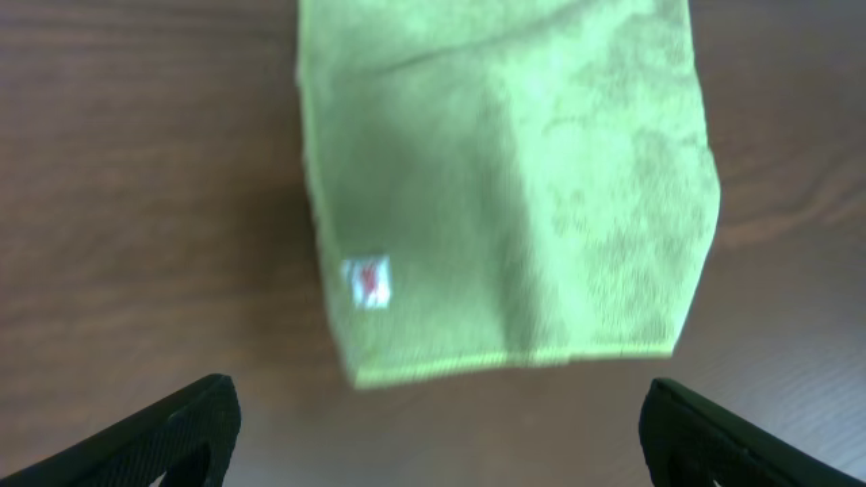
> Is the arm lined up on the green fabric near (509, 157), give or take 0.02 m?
nope
